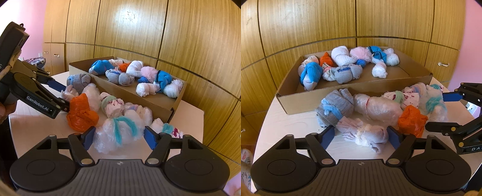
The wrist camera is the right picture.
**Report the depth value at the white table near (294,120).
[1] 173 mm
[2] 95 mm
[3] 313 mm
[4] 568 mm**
[1] 173 mm

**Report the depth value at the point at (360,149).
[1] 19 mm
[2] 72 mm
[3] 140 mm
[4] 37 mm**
[3] 140 mm

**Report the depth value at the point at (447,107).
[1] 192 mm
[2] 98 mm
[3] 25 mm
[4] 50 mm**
[1] 192 mm

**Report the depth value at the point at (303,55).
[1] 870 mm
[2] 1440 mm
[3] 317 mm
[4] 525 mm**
[3] 317 mm

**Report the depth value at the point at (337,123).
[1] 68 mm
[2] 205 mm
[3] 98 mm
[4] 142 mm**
[4] 142 mm

